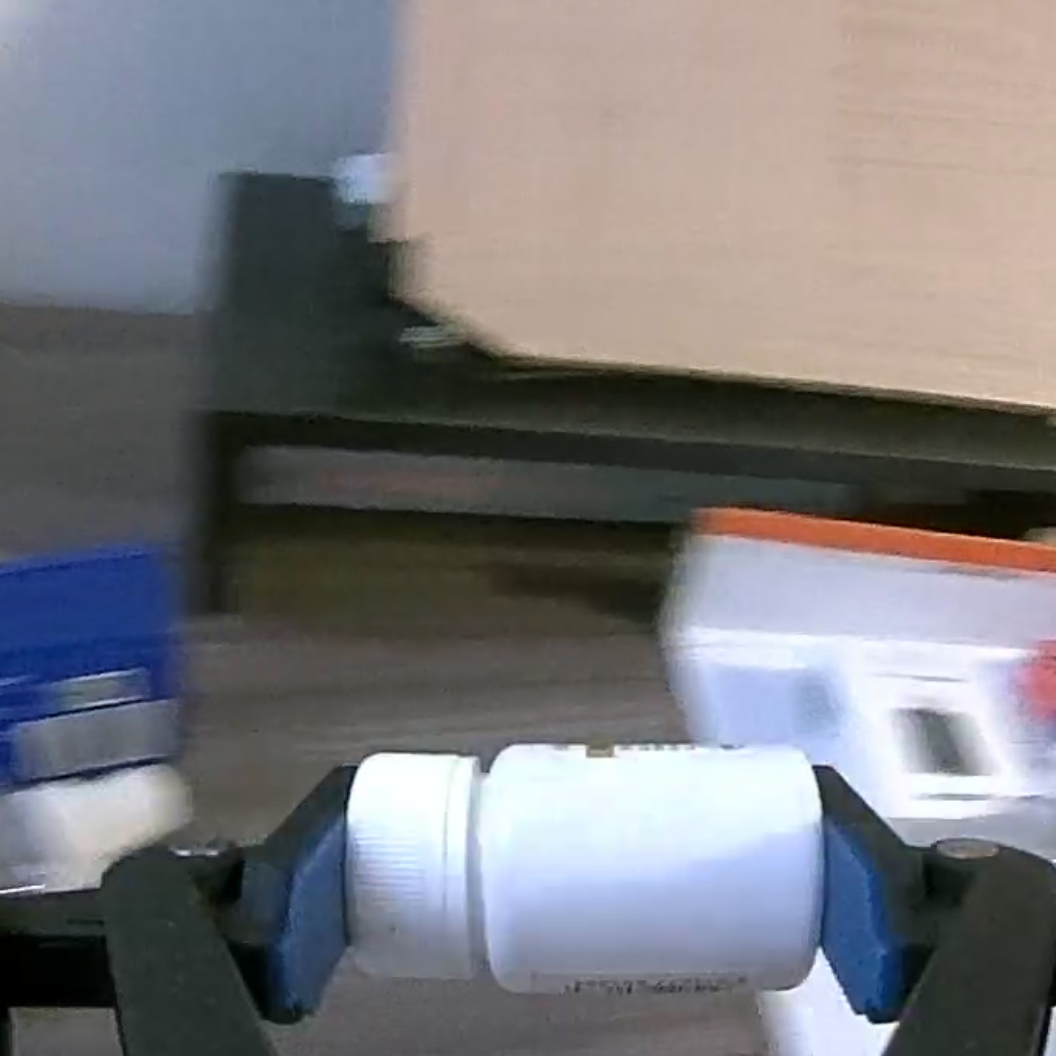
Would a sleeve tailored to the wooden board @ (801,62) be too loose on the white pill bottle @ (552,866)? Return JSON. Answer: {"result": "yes"}
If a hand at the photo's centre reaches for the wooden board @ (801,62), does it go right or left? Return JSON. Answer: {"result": "right"}
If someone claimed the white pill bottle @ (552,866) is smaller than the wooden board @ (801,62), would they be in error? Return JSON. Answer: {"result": "no"}
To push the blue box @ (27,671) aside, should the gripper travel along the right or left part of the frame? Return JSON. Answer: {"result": "left"}
